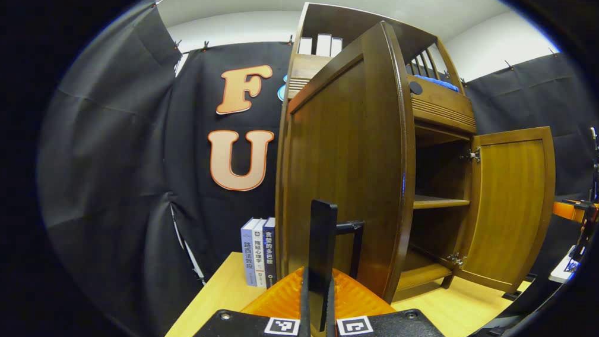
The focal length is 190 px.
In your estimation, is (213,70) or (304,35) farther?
(213,70)

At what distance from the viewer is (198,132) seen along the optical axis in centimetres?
87.3

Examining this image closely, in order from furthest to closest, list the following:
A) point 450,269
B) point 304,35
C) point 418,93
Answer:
1. point 304,35
2. point 450,269
3. point 418,93

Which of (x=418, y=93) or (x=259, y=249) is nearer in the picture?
(x=418, y=93)

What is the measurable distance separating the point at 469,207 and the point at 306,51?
73.3 cm

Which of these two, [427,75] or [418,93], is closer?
[418,93]

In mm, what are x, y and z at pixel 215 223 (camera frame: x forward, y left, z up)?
(886, 447, -315)

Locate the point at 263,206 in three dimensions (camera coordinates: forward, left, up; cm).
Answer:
(87.7, 17.2, -20.3)

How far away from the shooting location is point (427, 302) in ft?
1.123

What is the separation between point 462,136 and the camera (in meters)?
0.394

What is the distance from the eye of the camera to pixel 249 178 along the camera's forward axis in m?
0.871

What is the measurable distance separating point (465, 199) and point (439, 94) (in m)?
0.370

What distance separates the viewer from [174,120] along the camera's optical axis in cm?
82.8

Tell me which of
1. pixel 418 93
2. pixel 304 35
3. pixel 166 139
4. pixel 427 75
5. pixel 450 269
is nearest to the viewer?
pixel 418 93

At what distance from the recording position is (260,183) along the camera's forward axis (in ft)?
2.858

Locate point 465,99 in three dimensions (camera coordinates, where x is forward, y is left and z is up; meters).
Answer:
(0.389, -0.511, 0.260)

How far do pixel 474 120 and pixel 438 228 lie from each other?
44.9 centimetres

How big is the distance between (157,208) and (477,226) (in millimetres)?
1232

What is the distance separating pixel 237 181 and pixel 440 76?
145.9 centimetres

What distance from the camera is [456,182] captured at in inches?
18.12

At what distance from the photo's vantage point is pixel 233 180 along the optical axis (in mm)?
874

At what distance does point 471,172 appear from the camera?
0.394 m

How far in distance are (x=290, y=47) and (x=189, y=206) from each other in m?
1.145
